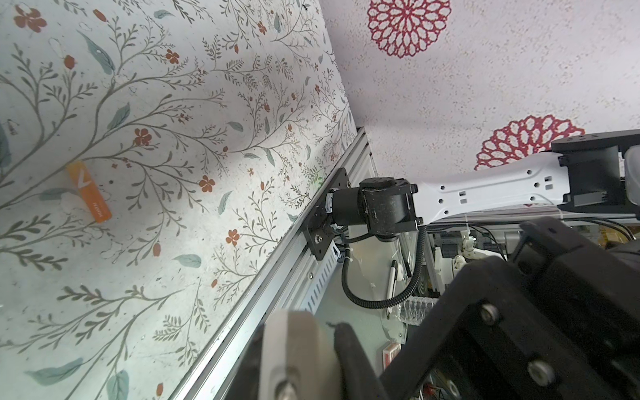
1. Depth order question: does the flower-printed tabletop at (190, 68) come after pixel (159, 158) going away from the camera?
Yes
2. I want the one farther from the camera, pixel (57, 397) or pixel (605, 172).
Pixel (605, 172)
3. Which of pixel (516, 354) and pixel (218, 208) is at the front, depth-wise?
Pixel (516, 354)
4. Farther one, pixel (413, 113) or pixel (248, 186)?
Pixel (413, 113)
